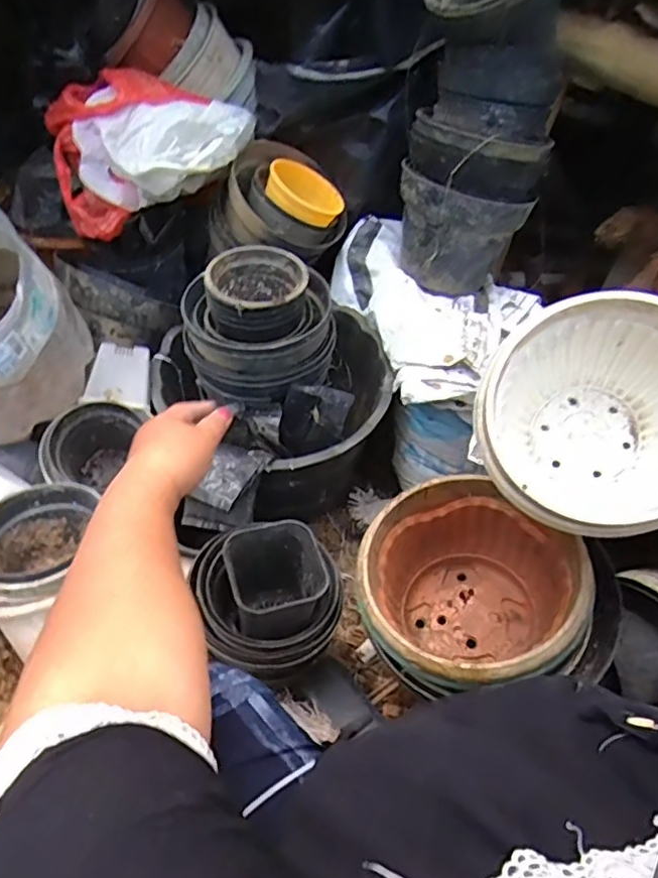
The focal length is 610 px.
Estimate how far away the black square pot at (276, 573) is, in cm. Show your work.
Opposite edges: (276, 522), (276, 640)
Physical span ≈ 13.8 cm
Apparent span = 640 − 522 = 118 px
Distance from the camera = focal length × physical span ÷ apparent span = 610 × 13.8 ÷ 118 = 71.3 cm
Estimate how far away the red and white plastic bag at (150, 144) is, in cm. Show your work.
Opposite edges: (70, 223), (252, 116)
Physical span ≈ 28.1 cm
Apparent span = √((252 − 70)² + (223 − 116)²) = 211 px
Distance from the camera = focal length × physical span ÷ apparent span = 610 × 28.1 ÷ 211 = 81.2 cm
